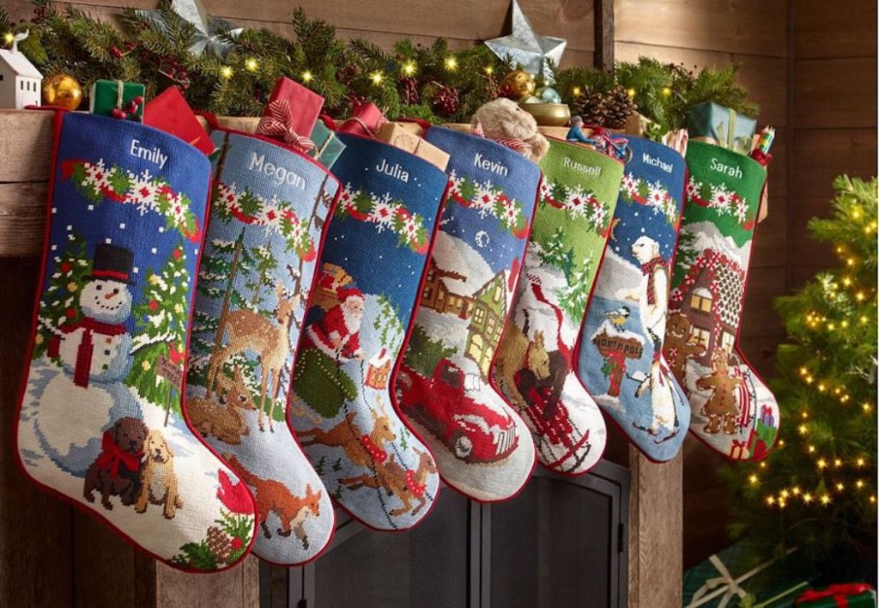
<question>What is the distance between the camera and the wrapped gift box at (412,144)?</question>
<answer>1.95 meters</answer>
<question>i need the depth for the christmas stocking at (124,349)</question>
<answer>1.70 meters</answer>
